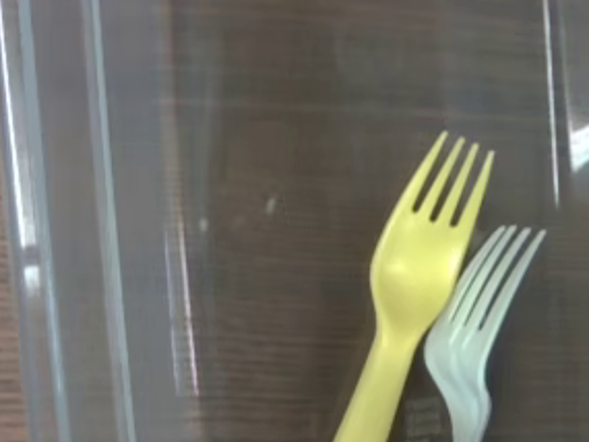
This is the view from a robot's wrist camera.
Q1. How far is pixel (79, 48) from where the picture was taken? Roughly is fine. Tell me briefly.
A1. Approximately 20 cm.

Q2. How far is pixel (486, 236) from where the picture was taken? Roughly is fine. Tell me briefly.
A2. Approximately 20 cm.

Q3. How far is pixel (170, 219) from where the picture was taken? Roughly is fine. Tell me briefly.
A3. Approximately 20 cm.

